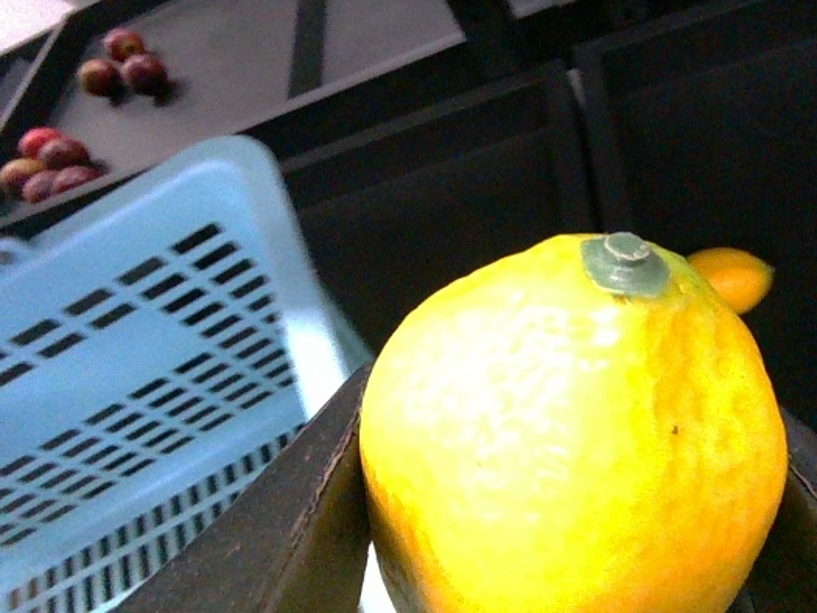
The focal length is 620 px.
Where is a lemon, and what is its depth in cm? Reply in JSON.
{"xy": [576, 428], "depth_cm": 6.2}
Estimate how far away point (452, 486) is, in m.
0.066
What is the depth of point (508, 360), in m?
0.068
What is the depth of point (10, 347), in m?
0.299
